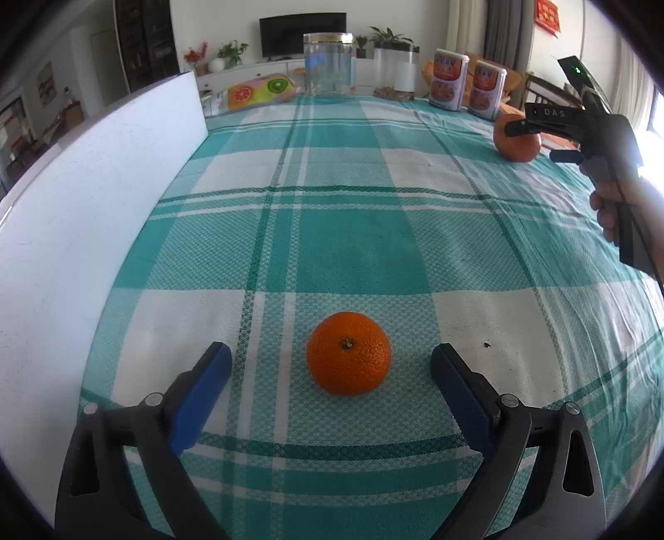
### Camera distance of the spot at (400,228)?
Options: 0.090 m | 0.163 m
0.163 m

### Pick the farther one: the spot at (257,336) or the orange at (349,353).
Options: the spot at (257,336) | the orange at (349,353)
the spot at (257,336)

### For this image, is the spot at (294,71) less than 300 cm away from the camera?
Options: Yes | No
Yes

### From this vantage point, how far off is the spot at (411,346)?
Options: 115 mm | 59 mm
115 mm

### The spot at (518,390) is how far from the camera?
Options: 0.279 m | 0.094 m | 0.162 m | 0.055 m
0.094 m

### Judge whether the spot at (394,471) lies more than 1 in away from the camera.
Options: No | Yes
Yes

